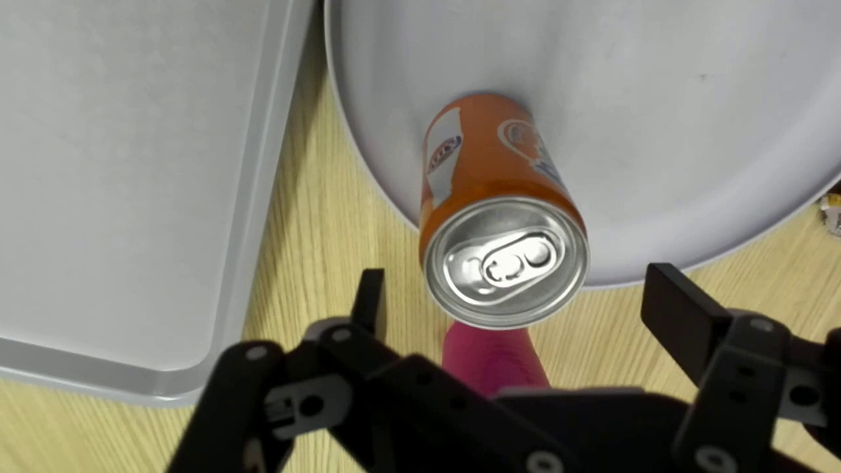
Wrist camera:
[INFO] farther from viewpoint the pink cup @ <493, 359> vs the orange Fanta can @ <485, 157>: pink cup
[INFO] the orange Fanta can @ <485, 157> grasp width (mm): 53
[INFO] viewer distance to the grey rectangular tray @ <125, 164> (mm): 248
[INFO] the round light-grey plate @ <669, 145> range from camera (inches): 9.6
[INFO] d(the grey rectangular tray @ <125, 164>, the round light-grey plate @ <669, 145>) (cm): 28.0
